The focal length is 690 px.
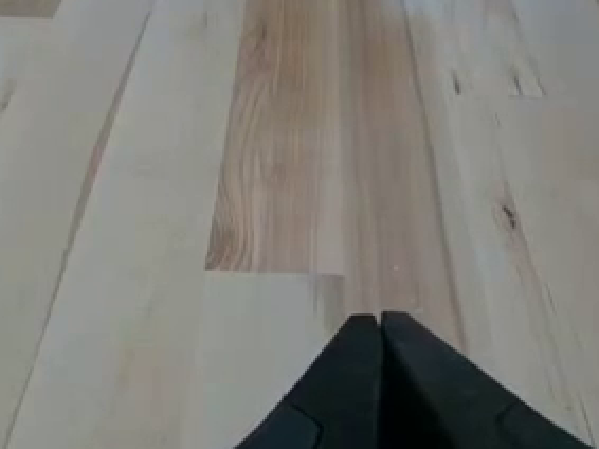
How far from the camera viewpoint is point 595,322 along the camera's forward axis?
8.17 inches

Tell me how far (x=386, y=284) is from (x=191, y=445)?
7.7 cm

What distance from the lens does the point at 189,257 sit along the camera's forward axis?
0.223m

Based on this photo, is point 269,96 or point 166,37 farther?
point 166,37

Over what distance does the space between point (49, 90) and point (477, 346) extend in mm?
197

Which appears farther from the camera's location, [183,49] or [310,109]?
[183,49]

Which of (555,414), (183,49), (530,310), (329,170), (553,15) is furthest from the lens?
(553,15)

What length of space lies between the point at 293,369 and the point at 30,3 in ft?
0.772

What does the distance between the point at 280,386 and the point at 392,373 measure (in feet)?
0.364

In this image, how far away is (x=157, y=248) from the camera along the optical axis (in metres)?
0.225

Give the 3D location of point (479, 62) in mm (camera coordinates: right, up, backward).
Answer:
(81, 72, -305)

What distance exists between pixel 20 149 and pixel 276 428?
220 millimetres

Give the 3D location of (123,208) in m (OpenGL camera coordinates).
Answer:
(-0.060, 0.005, -0.237)

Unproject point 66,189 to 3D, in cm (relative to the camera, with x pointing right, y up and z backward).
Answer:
(-8.1, 1.2, -24.3)

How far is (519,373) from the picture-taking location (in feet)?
0.638

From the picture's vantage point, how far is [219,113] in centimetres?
27.5

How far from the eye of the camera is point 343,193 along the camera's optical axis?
245 mm

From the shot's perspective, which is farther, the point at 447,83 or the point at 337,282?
the point at 447,83

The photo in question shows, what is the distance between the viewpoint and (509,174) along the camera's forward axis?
9.99 inches

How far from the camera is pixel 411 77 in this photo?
295 mm

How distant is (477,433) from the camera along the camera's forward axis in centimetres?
6.6

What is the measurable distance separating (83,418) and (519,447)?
146mm

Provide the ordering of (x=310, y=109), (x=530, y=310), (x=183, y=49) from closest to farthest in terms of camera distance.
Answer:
(x=530, y=310) → (x=310, y=109) → (x=183, y=49)
